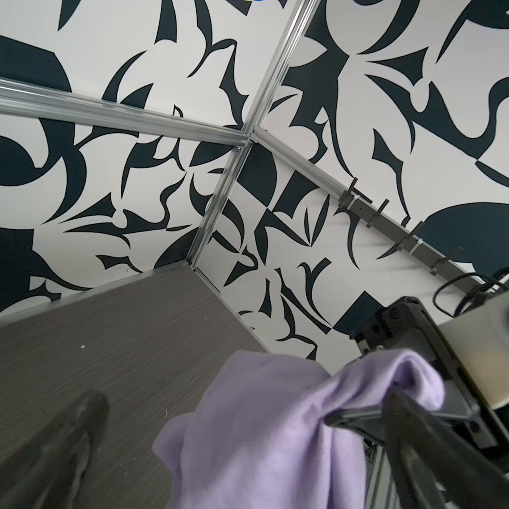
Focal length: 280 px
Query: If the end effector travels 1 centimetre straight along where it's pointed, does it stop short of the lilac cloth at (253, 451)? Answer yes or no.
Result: yes
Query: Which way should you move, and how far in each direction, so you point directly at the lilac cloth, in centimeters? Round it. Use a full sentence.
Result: In the plane perpendicular to the gripper's axis, the tool must move to align with the lilac cloth by 1 centimetre right and 8 centimetres down.
